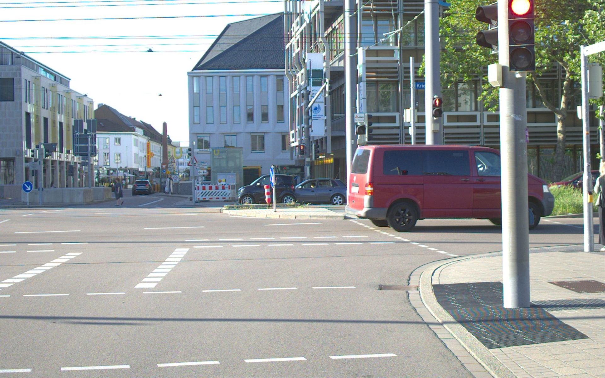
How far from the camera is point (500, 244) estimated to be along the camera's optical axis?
2109 centimetres

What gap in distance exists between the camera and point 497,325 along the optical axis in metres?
10.3

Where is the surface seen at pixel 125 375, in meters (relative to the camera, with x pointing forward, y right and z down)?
(7.99, -1.30, 1.40)

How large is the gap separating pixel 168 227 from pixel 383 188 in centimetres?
548

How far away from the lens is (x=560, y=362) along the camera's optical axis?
833cm

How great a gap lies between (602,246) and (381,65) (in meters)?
47.6

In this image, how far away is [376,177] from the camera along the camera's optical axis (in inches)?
951

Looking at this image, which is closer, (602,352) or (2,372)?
(2,372)

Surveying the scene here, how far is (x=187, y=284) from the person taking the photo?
14021 mm

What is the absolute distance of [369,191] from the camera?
24.1m

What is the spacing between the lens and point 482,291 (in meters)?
13.1

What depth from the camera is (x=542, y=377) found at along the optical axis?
785cm

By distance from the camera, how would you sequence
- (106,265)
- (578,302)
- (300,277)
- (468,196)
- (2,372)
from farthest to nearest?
(468,196) > (106,265) > (300,277) > (578,302) > (2,372)

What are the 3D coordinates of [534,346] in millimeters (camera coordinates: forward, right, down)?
(9037, 1956, 1337)

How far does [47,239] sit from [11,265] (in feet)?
18.6

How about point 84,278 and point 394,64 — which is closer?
point 84,278

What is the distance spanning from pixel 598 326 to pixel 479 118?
58072 millimetres

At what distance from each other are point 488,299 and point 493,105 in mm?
62116

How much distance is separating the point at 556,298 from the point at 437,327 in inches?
91.7

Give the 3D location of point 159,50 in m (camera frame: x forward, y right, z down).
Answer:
(36.78, -4.81, -4.57)

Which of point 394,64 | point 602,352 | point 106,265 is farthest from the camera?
point 394,64

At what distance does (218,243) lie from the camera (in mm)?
21271
